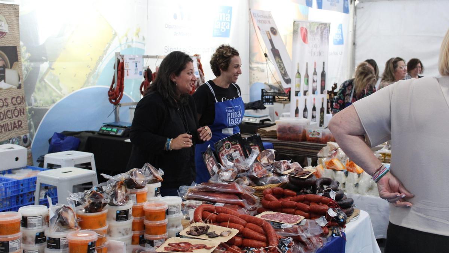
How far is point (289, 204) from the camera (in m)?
2.418
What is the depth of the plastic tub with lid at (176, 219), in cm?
198.5
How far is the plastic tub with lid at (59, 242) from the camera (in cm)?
157.3
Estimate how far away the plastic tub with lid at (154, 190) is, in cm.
209.6
